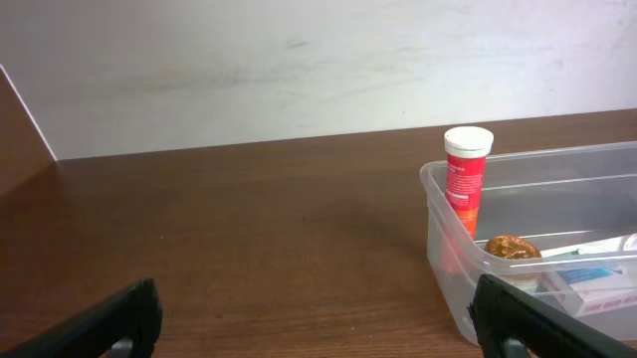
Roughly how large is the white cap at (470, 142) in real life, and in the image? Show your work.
Physical span ≈ 3.3 cm
Edges: (445, 142), (492, 142)
Span in the image = 492 − 445 = 47 px
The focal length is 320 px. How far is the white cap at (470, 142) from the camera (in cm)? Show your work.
Depth = focal length × physical span / span in the image = 320 × 3.3 / 47 = 22.5 cm
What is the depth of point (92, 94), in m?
0.587
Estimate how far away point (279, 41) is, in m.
0.543
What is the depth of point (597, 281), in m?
0.212
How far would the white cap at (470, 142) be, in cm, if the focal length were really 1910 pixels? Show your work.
Depth = focal length × physical span / span in the image = 1910 × 3.3 / 47 = 134.1 cm
